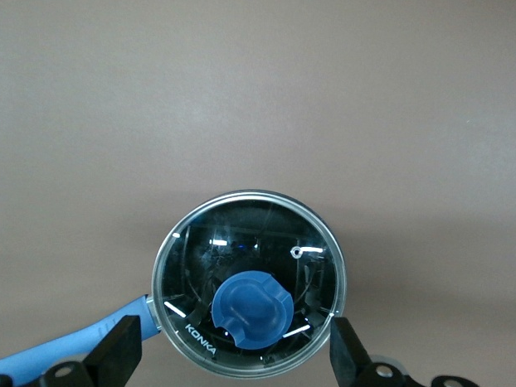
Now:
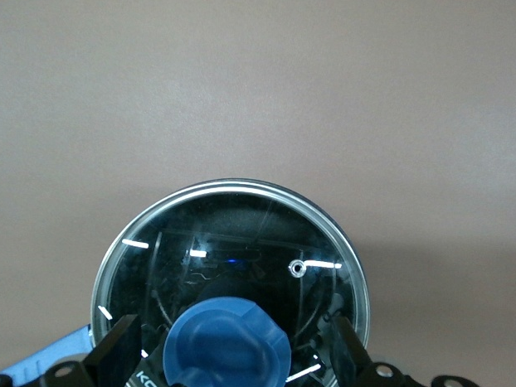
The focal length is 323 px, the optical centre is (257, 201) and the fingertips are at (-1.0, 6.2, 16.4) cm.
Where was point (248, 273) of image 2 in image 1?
[262, 256]
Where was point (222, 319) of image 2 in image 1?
[249, 285]
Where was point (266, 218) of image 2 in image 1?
[274, 216]
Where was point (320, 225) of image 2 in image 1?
[312, 222]
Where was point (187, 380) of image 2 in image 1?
[226, 325]
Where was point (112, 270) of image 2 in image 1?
[165, 255]
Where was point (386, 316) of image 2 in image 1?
[361, 290]
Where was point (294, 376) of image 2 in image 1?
[290, 333]
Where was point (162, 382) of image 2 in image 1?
[201, 332]
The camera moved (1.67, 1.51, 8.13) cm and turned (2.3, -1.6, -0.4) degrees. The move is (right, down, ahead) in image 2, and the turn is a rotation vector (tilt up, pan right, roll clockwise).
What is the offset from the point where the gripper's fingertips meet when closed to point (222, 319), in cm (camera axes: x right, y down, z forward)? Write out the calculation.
Match in image 1: (249, 285)
Lens distortion: small
Corrected for the turn = (249, 285) rotated by (-2.3, 1.6, 0.4) degrees = (257, 299)
Parallax in x = 257 - 222 = 35 px
Pixels from centre = 257 - 257 = 0 px
Depth = (focal length · move right - pixels from centre · move ahead) / parallax = (323 · 1.67 - 0 · 8.13) / 35 = (539.41 - 0) / 35 = 539.41 / 35 = 15.4 cm
Right of the camera = (x - centre x) · depth / focal length = (222 - 257) · 15.4 / 323 = -1.7 cm
Down from the camera = (y - centre y) · depth / focal length = (319 - 201) · 15.4 / 323 = 5.6 cm
Offset = (right, down, depth) - fingertips = (-1.7, 5.6, 15.4) - (-1.0, 6.2, 16.4) = (-0.7, -0.6, -1.0) cm
Between the fingers? yes
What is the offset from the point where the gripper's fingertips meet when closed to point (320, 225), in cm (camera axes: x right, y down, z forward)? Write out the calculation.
Match in image 1: (312, 222)
Lens distortion: small, but the shift is too small to rely on once the turn is undone
Depth ≈ 20.4 cm
Right of the camera = (x - centre x) · depth / focal length = (320 - 257) · 20.4 / 323 = 4.0 cm
Down from the camera = (y - centre y) · depth / focal length = (225 - 201) · 20.4 / 323 = 1.5 cm
Offset = (right, down, depth) - fingertips = (4.0, 1.5, 20.4) - (-1.0, 6.2, 16.4) = (5.0, -4.7, 4.0) cm
Between the fingers? no
